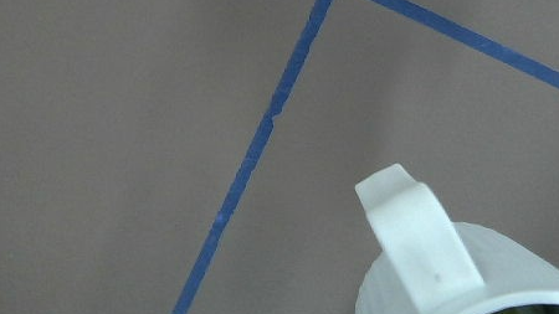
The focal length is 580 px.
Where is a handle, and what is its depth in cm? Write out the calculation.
Location: (421, 242)
Edge pixels: (385, 253), (448, 218)
Size in the image = sqrt((448 - 385)^2 + (253 - 218)^2) = 72 px
True size ≈ 1.9 cm
Depth = focal length * true size / size in the image = 580 * 1.9 / 72 = 15.3 cm
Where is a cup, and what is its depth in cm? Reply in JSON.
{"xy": [442, 273], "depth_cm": 14.6}
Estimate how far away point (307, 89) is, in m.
0.385
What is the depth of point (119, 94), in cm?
38.0
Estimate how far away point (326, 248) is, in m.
0.413
